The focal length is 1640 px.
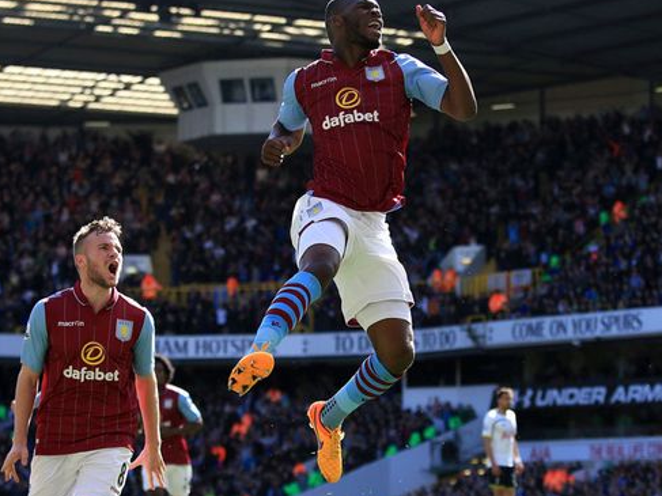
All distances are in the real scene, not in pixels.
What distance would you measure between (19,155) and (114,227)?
46.1 meters

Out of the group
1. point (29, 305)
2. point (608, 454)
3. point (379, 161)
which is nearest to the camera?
point (379, 161)

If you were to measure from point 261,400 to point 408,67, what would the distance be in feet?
125

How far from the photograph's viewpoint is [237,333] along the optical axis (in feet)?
155

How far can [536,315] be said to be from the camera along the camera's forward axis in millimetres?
42907

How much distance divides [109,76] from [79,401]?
4139cm

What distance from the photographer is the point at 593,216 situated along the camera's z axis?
151 feet

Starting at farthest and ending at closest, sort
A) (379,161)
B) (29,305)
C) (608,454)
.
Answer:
(29,305) > (608,454) > (379,161)

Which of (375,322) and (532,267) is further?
(532,267)

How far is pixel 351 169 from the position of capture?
31.4ft

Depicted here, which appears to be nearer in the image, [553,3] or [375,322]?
[375,322]

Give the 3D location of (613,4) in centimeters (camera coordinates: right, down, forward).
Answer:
(689, -593, 3990)

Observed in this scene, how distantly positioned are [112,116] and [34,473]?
47.5m

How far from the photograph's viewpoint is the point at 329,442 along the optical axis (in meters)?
10.3

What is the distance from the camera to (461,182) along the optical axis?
51.0 meters

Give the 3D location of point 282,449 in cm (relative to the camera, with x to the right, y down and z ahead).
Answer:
(-127, 522, 4273)

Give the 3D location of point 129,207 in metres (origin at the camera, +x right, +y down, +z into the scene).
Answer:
(-6.51, -1.32, 53.32)

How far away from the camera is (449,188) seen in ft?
168

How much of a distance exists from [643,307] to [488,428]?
57.6 feet

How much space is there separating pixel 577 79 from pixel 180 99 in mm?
12402

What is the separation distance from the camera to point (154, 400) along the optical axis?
9997mm

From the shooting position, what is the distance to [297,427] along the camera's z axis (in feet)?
144

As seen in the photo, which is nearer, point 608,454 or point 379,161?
point 379,161
